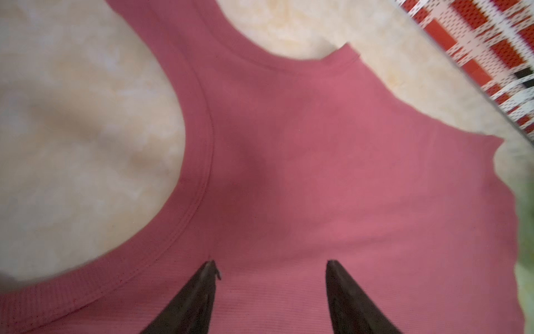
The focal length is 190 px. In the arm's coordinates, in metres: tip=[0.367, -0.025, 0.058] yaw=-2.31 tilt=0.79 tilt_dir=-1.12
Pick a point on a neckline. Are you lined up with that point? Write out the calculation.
Neckline: at (236, 42)
Going straight down, the gripper lands at: (243, 255)
Error right in the image: about -0.014 m
Error up in the image: about 0.174 m
Image right, in the arm's axes = (cos(yaw), sin(yaw)) = (cos(-2.31), sin(-2.31)) = (-0.674, -0.739)
Image up, in the arm's axes = (-sin(yaw), cos(yaw)) = (0.739, -0.674)
Move = error right * image right + error up * image up = -0.014 * (-0.674, -0.739) + 0.174 * (0.739, -0.674) = (0.138, -0.107) m
New position = tip + move = (0.367, -0.025) + (0.138, -0.107) = (0.505, -0.132) m
Length of the move = sqrt(0.138^2 + (-0.107)^2) = 0.175 m
Lined up (within 0.02 m)? 0.175 >= 0.02, so no
